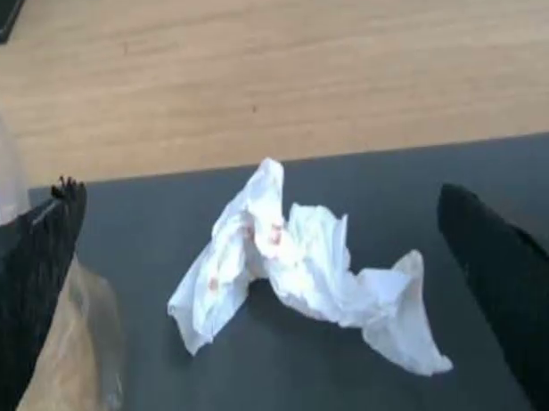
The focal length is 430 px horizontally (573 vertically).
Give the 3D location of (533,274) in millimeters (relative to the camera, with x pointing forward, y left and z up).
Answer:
(94, -53, -11)

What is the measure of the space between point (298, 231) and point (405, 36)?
21.0cm

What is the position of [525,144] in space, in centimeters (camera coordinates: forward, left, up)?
(27.8, -15.1, 2.8)

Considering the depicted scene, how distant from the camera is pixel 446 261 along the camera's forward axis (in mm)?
226

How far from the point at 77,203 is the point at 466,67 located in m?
0.292

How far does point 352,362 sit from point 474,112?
17.1cm

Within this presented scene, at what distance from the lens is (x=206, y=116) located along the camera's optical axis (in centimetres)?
28.4

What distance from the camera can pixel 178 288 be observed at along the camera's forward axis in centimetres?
20.0

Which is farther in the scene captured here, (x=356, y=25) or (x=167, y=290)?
(x=356, y=25)

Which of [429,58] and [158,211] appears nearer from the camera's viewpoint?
[158,211]

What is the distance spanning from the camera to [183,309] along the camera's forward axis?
19.7cm

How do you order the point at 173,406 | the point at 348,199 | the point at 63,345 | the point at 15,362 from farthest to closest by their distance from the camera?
the point at 348,199
the point at 173,406
the point at 63,345
the point at 15,362

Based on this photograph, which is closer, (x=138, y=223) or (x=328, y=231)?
(x=328, y=231)

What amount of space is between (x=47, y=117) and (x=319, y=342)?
21.1cm

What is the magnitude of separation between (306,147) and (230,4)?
5.62 inches

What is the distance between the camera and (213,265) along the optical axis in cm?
17.3

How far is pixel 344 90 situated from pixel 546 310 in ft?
0.746

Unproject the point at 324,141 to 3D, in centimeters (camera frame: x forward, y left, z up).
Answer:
(27.6, -3.1, 3.0)

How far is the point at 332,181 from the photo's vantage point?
253 millimetres

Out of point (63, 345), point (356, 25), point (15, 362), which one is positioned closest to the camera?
point (15, 362)

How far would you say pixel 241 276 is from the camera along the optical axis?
7.88 inches

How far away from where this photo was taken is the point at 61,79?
301 millimetres

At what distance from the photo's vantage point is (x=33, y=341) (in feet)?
0.305
